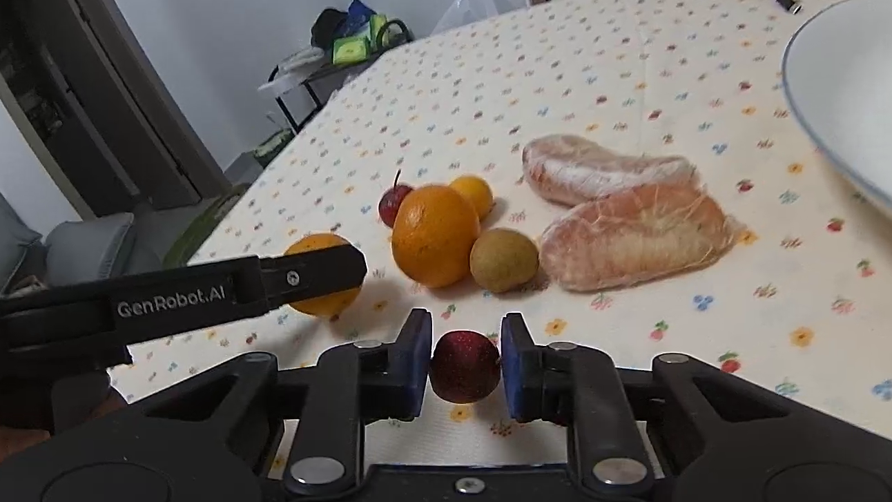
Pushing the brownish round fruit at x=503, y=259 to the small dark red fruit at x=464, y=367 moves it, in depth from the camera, closer
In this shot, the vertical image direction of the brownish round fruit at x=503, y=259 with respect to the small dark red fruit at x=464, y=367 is up.
